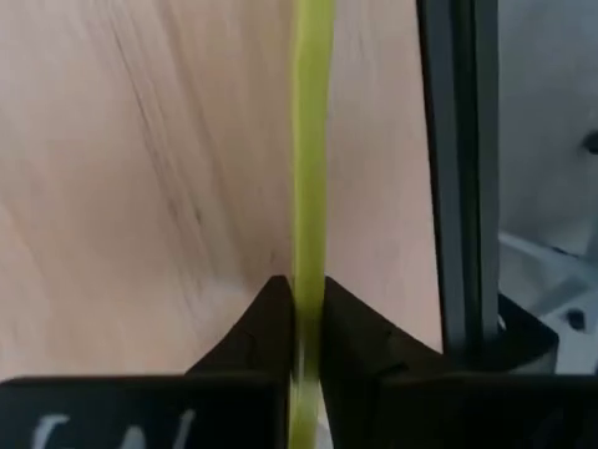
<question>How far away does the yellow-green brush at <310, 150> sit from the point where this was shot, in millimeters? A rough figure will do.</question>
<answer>99 millimeters</answer>
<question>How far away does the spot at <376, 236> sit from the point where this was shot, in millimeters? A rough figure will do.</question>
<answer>117 millimeters</answer>
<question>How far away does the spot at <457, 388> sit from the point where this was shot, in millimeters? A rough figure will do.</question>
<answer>41 millimeters</answer>
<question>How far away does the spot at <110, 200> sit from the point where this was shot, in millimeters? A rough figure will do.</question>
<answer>93 millimeters</answer>
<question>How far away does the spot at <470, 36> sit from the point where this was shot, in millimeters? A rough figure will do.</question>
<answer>102 millimeters</answer>
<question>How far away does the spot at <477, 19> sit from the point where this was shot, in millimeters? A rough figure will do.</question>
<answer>100 millimeters</answer>
